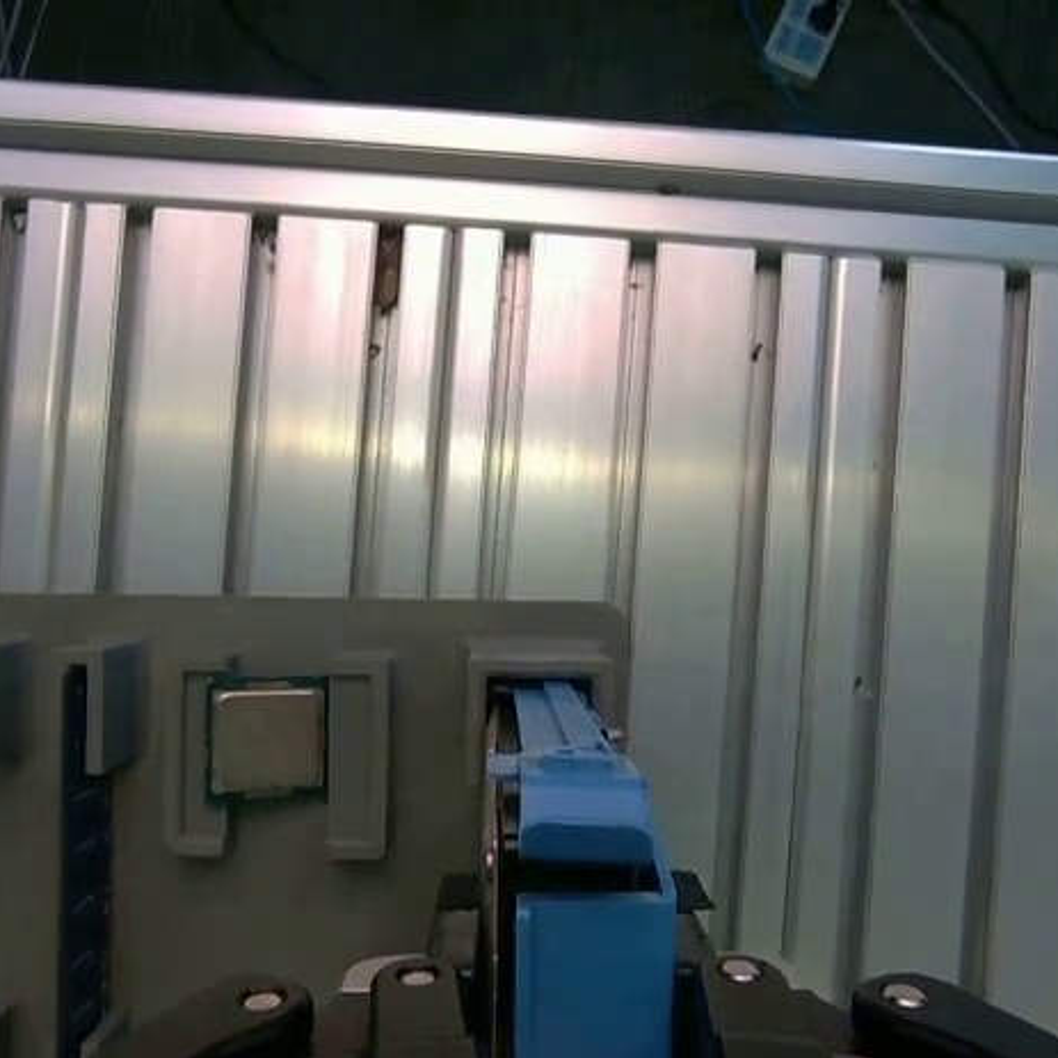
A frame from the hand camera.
[request] Planning a pinch grasp: is the square silver processor chip narrower than the 2 inches finger gap?
[reply] Yes
[request] What distance is the square silver processor chip from the camera at (inches)? Leave out the unit.
[reply] 10.4
